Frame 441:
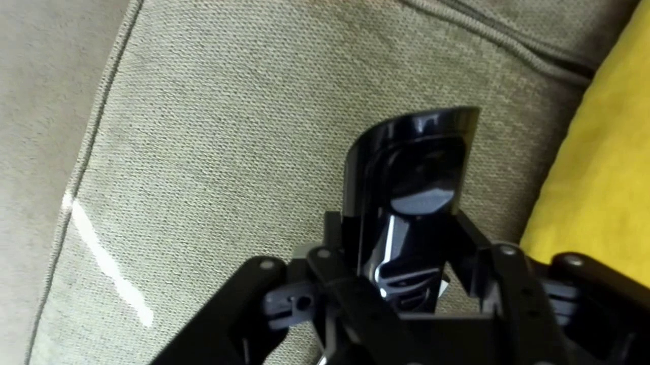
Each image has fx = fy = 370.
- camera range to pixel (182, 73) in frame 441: 26.8 centimeters
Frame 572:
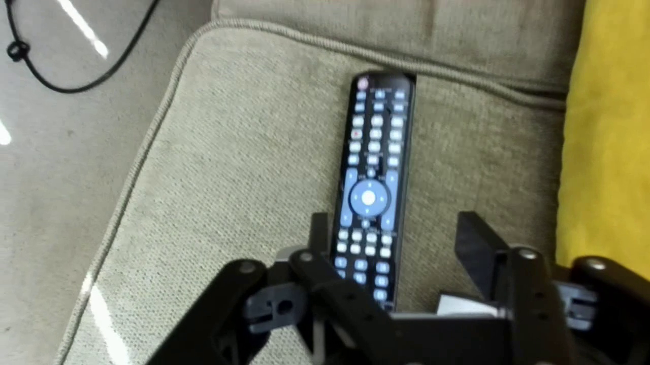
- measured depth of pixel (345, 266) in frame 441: 11.7 centimeters
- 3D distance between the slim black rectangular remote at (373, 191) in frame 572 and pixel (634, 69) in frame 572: 16.7 centimeters
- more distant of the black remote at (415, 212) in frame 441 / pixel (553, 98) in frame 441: pixel (553, 98) in frame 441
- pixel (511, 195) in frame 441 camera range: 27.4 centimeters
